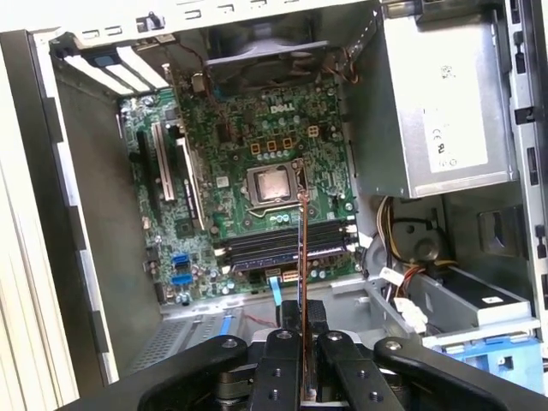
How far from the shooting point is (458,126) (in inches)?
9.59

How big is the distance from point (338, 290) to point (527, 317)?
19.0 centimetres

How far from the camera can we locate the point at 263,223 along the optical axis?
390 millimetres

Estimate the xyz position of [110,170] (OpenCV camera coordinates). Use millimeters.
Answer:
(-166, -39, 341)

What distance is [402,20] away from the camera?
0.237 m

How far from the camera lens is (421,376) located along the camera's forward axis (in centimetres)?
9.5

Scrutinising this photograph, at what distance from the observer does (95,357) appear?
24.2cm

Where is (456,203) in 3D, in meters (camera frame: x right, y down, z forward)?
(0.199, -0.006, 0.366)

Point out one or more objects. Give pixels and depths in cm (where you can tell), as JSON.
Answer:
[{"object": "processor socket", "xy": [272, 183], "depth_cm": 38.3}, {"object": "ram", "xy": [302, 248]}]

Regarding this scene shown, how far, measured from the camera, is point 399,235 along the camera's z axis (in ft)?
1.319

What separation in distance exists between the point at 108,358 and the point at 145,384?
0.195 m

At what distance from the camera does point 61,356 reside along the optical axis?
419 mm

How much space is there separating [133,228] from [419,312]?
0.968 ft

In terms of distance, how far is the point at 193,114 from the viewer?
352 mm

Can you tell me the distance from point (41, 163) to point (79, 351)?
136mm

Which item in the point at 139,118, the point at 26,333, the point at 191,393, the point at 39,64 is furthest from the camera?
the point at 26,333

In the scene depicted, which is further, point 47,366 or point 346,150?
point 47,366

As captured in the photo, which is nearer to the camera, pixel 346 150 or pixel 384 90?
pixel 384 90
